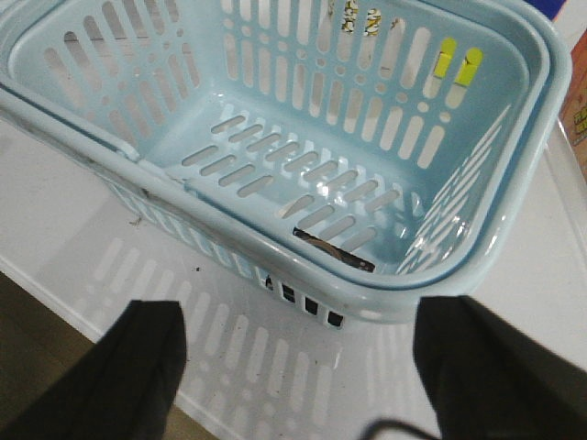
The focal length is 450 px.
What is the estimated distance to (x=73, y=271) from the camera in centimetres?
39.2

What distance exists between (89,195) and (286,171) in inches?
7.37

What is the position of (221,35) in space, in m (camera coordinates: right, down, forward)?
(-0.064, -0.162, 0.423)

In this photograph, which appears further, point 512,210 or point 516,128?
point 516,128

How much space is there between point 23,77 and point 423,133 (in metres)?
0.296

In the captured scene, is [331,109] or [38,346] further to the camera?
[38,346]

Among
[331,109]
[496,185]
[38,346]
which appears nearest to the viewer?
[496,185]

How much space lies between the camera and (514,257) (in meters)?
0.403

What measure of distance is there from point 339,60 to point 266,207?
14.3 cm

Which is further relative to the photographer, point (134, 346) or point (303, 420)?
point (303, 420)

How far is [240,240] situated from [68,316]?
0.808ft

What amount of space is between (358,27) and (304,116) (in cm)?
12.0

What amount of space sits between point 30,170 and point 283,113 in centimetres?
25.3

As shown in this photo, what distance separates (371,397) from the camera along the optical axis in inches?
13.62

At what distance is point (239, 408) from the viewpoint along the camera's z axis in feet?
1.121

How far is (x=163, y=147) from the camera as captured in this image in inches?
17.48

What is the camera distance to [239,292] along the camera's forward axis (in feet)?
1.260

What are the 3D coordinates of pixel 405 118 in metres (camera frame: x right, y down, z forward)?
(0.097, -0.077, 0.382)

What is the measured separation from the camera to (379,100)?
1.257 ft

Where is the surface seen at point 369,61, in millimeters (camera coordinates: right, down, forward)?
(62, -117, 361)

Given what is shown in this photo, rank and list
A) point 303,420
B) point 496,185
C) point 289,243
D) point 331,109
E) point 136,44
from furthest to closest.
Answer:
1. point 331,109
2. point 136,44
3. point 303,420
4. point 496,185
5. point 289,243

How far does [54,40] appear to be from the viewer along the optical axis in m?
0.299

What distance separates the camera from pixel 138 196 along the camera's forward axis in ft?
0.747
